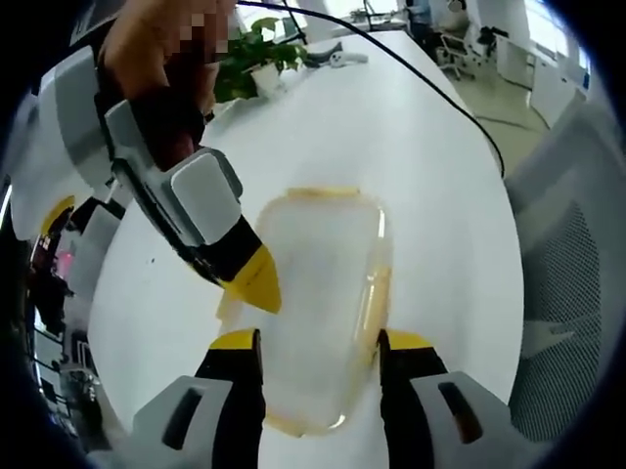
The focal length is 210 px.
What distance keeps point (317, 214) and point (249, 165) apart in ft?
0.646

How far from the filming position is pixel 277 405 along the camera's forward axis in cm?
15.5

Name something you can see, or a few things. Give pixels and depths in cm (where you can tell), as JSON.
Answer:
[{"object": "clear plastic container", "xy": [318, 283]}, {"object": "white table", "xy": [391, 137], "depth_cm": 27.8}, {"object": "grey mesh chair", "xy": [567, 293]}, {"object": "black cable", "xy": [426, 80]}, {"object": "potted plant", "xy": [249, 63], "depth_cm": 40.6}]

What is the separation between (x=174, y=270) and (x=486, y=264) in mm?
444

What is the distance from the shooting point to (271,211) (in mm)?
279

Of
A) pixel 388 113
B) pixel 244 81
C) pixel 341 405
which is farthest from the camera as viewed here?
pixel 244 81

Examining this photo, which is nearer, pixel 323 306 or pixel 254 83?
pixel 323 306

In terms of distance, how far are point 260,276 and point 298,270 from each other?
0.133m

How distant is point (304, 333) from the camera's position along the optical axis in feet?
0.614

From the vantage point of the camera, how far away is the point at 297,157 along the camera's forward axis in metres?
0.320

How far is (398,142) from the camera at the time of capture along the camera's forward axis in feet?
0.883

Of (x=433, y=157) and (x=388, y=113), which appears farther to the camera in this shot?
(x=388, y=113)

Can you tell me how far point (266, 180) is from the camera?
0.317 metres

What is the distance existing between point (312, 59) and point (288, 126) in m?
0.456

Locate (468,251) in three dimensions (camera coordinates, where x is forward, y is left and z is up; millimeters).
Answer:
(170, -151, -16)

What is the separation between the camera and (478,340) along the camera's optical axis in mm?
128

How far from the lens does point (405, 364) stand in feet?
0.217

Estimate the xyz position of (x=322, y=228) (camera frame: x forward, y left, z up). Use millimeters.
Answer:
(239, -4, 8)
